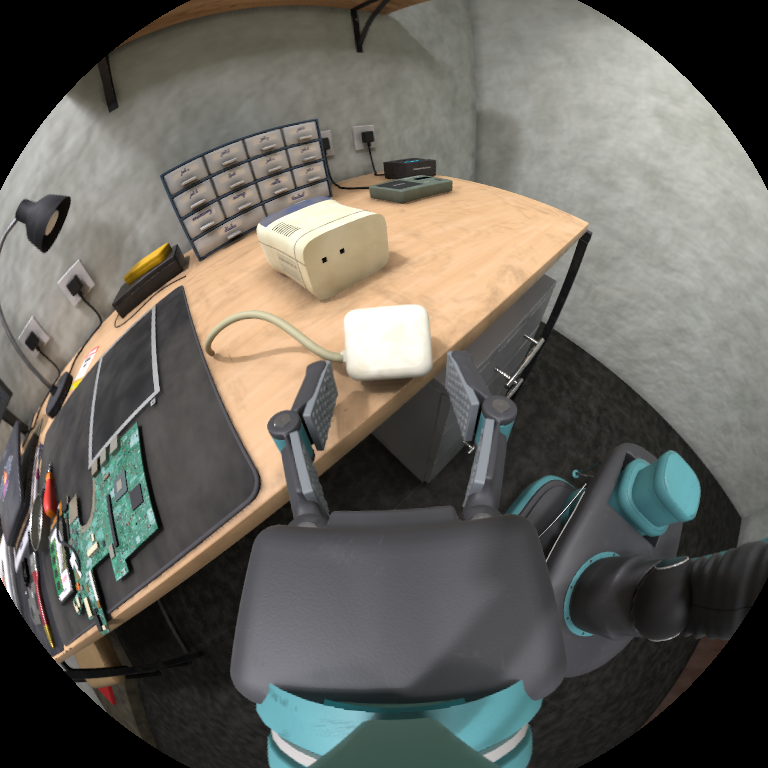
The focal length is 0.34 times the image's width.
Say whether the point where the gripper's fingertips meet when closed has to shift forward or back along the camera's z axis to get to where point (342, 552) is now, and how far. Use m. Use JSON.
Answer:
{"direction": "back", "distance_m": 0.090}

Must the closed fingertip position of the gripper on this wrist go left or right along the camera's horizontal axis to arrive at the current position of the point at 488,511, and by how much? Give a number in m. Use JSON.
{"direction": "right", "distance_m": 0.026}

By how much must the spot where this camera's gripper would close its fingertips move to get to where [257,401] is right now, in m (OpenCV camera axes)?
(-0.095, 0.012, 0.036)

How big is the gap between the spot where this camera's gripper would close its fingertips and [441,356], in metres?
0.062

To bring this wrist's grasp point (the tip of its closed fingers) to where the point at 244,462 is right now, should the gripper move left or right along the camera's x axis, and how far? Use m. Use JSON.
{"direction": "left", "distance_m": 0.092}

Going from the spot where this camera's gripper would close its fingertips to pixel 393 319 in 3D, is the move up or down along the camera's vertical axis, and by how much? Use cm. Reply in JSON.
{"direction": "up", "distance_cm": 3.8}

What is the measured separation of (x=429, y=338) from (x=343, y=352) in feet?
0.175

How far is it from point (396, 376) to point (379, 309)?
41mm

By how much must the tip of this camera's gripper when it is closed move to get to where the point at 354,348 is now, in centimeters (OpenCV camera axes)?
(-2.1, -2.1, 1.2)

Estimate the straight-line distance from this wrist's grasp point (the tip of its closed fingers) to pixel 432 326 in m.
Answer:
0.084

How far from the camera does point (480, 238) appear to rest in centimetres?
28.8

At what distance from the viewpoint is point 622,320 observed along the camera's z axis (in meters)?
0.813

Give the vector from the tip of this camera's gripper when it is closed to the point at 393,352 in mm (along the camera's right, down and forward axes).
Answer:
(2, -19, 11)

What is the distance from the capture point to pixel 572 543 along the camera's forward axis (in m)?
0.324

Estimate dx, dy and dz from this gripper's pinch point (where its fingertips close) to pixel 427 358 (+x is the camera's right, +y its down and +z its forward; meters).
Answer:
(0.022, -0.015, 0.011)

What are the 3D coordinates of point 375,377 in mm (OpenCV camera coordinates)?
(-5, -4, 151)

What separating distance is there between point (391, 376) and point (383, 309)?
4.0 cm

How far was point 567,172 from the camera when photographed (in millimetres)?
605

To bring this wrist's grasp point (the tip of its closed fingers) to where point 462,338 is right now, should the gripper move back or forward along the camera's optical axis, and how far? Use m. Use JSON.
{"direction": "forward", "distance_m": 0.054}

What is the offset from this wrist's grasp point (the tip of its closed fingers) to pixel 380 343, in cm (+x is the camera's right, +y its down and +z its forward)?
(-0.5, -2.4, 1.1)
